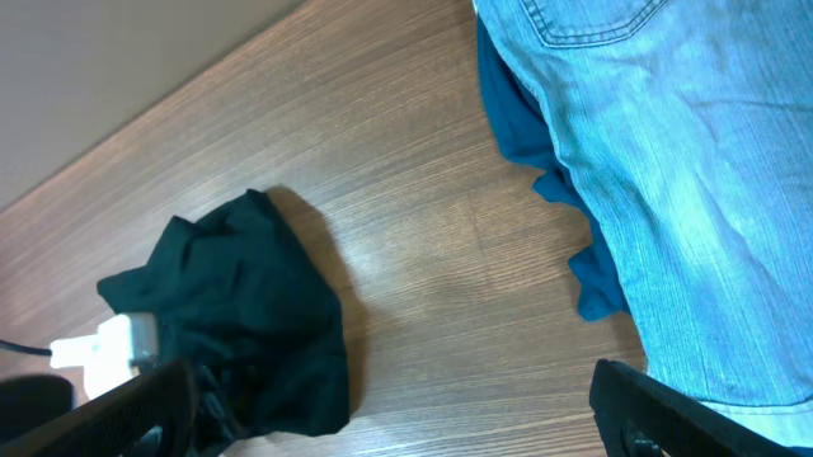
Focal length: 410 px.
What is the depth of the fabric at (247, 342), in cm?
43.5
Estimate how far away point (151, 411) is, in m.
0.08
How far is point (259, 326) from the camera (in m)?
0.44
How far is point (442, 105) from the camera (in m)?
0.41
